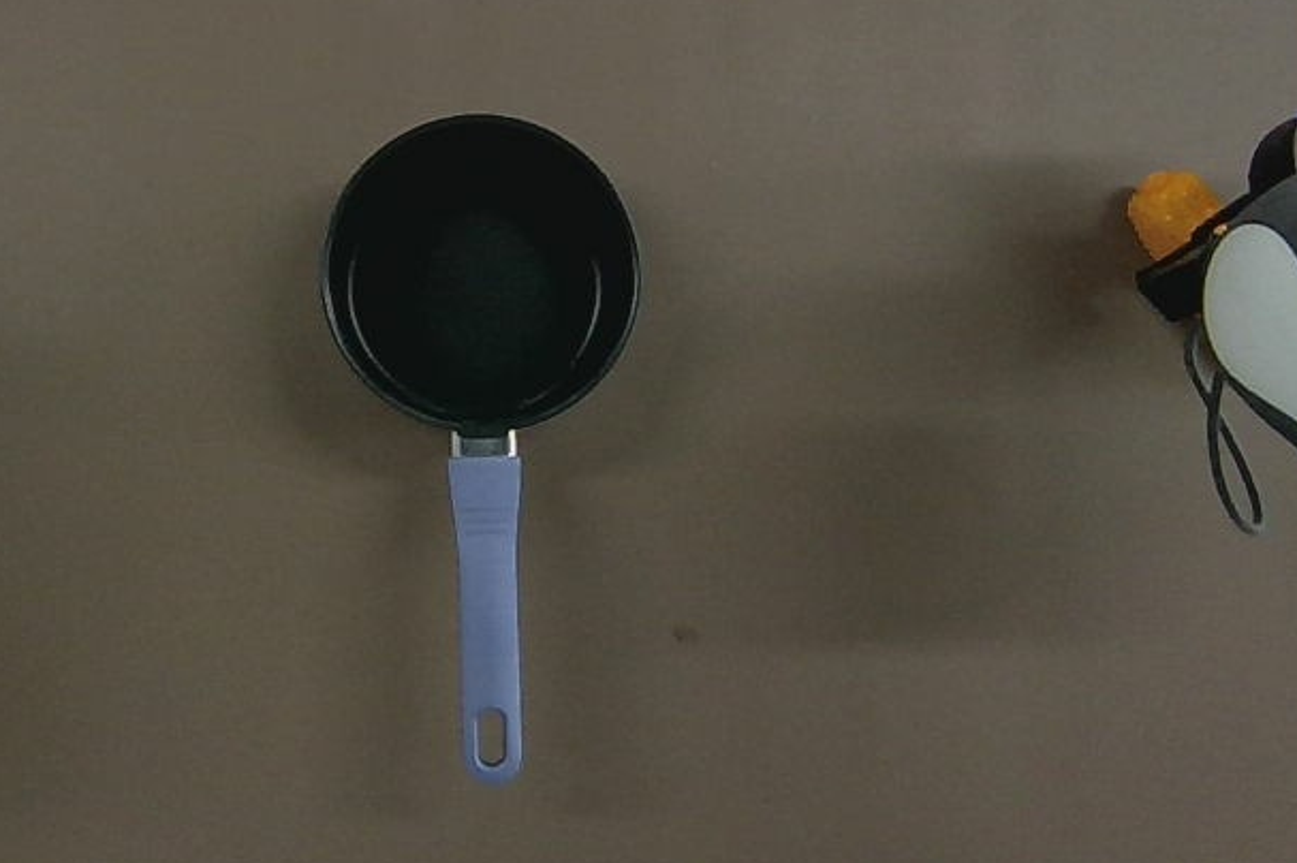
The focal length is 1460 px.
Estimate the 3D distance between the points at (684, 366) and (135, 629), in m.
0.356
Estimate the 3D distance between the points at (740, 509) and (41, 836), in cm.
44.1
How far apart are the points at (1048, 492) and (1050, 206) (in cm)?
17.2
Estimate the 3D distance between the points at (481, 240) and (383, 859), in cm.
35.9
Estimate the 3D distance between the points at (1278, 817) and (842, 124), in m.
0.469
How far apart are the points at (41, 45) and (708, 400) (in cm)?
45.6
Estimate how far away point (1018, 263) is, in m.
0.884
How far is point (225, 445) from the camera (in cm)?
86.1
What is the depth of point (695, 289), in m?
0.881
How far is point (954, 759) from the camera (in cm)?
84.4
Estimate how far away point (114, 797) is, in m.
0.834
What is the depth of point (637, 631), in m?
0.851
